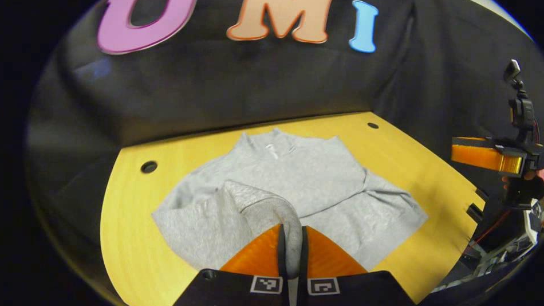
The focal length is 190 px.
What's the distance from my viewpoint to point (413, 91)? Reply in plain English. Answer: The distance from the camera to point (413, 91) is 682 millimetres.
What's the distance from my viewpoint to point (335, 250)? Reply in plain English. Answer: The distance from the camera to point (335, 250) is 95 millimetres.
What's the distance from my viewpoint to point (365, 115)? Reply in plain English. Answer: The distance from the camera to point (365, 115) is 755 millimetres.
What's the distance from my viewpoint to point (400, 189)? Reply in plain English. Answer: The distance from the camera to point (400, 189) is 341 millimetres.
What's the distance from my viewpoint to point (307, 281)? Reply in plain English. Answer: The distance from the camera to point (307, 281) is 65 millimetres.
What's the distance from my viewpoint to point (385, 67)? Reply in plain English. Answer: The distance from the camera to point (385, 67) is 606 millimetres.
